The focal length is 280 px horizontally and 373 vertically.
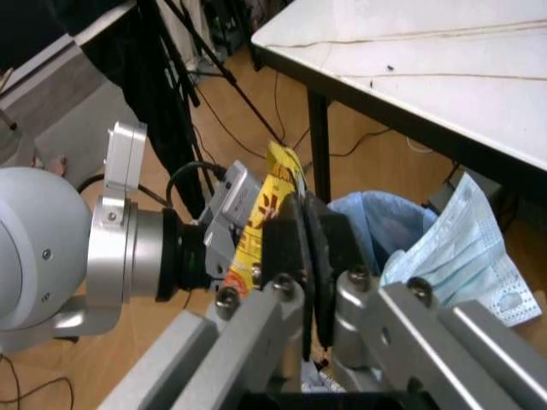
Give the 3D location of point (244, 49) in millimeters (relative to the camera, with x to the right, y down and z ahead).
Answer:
(-266, -1174, 2728)

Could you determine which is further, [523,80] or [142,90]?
[142,90]

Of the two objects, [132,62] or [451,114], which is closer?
[451,114]

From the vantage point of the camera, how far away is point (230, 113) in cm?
215.5

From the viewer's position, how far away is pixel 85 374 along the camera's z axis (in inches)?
48.26

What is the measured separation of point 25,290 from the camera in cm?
20.1

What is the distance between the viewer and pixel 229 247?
0.845ft

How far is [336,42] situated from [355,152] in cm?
104.8

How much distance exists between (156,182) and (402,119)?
6.094 ft

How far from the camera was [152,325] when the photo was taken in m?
1.25

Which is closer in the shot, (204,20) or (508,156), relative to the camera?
(508,156)

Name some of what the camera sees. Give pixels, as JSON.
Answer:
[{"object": "pale blue face mask", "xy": [465, 260]}]

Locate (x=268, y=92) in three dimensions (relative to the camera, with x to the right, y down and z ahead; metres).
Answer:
(-0.022, -0.658, 2.116)

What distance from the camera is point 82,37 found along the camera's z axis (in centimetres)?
84.7

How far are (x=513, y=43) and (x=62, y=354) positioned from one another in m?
1.78

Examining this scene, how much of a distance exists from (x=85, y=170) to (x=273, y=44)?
2439mm

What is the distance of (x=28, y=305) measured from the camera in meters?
0.20

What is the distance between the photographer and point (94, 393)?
116.2 centimetres
